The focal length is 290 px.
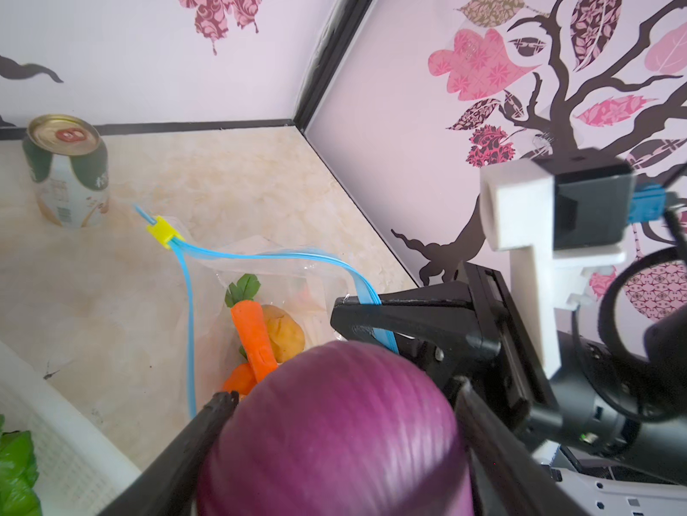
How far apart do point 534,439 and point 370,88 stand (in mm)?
676

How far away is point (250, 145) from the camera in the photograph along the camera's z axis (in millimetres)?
597

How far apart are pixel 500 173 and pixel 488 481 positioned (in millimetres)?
98

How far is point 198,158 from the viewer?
504mm

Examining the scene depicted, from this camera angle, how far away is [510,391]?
0.444 feet

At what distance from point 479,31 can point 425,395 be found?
24.55 inches

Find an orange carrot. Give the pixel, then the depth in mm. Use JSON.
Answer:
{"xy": [250, 330], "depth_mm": 328}

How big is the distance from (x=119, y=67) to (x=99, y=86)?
0.041 meters

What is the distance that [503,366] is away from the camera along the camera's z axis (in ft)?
0.476

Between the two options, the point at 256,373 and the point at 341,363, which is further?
the point at 256,373

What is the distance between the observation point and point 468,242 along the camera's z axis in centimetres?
62.9

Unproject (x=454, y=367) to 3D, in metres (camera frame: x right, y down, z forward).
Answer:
(0.058, 0.053, 0.153)

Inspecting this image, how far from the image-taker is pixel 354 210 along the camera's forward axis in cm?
67.9

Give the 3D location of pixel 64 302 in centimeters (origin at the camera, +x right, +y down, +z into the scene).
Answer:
(-30.5, 4.4, 31.1)

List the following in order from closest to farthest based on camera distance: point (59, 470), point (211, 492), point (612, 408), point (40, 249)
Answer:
point (211, 492), point (612, 408), point (59, 470), point (40, 249)

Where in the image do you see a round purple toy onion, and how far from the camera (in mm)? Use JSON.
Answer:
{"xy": [337, 437], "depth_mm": 62}

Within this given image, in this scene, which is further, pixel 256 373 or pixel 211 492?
pixel 256 373

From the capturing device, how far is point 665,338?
5.60 inches

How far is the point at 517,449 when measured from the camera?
71 mm

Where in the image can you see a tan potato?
(286,332)
